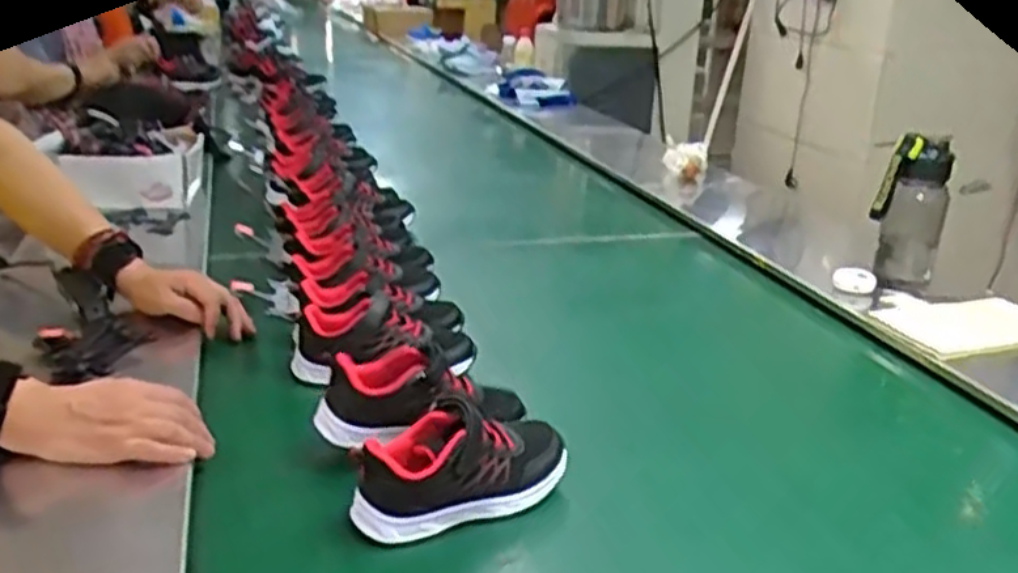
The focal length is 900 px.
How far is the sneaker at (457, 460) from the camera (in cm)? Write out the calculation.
Opposite edges: (348, 510), (567, 451)
True span parallel to the image plane ~ 18.2 cm
Span in the image = sqrt((567 - 348)**2 + (510 - 451)**2) = 227 px
Depth = focal length * true span / span in the image = 900 * 18.2 / 227 = 72.2 cm
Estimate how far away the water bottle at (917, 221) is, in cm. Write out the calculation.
Opposite edges: (927, 136), (889, 287)
True span parallel to the image plane ~ 20.4 cm
Span in the image = sqrt((927 - 889)**2 + (287 - 136)**2) = 156 px
Depth = focal length * true span / span in the image = 900 * 20.4 / 156 = 117.7 cm
